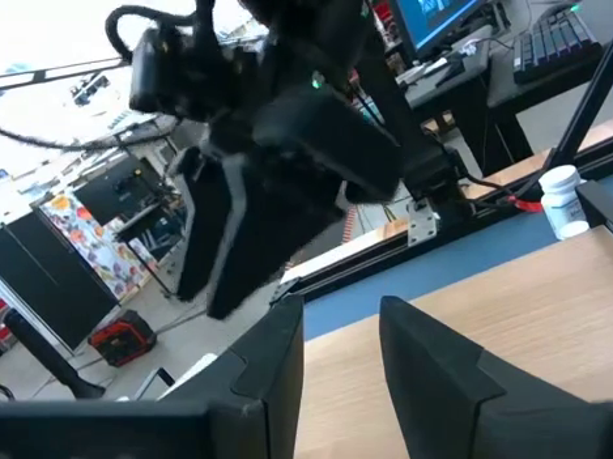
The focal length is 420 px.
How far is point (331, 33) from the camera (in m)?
0.24
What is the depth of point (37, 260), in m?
4.15
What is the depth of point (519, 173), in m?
0.70
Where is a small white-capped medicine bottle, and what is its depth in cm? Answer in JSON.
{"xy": [560, 181], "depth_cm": 47.6}
